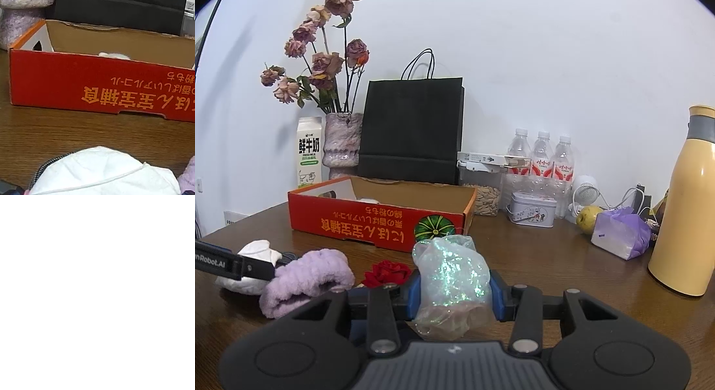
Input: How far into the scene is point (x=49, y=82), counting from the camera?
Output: I'd estimate 0.293 m.
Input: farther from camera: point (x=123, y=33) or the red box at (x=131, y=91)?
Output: Point (x=123, y=33) is further.
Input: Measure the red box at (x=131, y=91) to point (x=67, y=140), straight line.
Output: Straight line: 0.095 m.
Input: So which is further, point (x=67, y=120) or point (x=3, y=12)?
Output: The farther one is point (x=3, y=12).
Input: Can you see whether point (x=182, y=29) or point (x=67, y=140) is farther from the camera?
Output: Point (x=182, y=29), it's more distant.
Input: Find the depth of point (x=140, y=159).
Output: 0.243 m from the camera.
